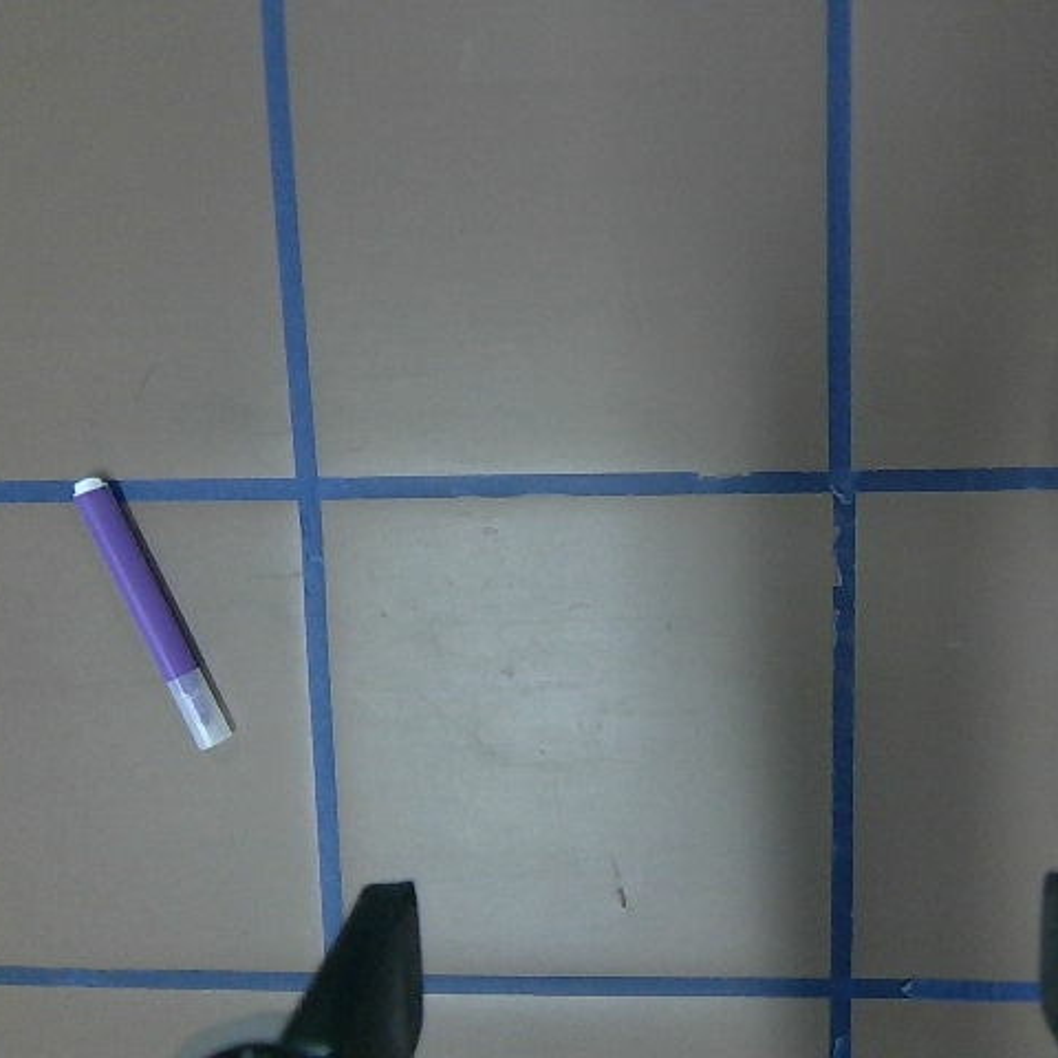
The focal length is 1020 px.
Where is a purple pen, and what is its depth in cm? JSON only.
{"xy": [102, 516], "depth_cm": 46.2}
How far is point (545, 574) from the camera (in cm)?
46.5
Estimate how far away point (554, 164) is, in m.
0.441
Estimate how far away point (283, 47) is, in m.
0.440
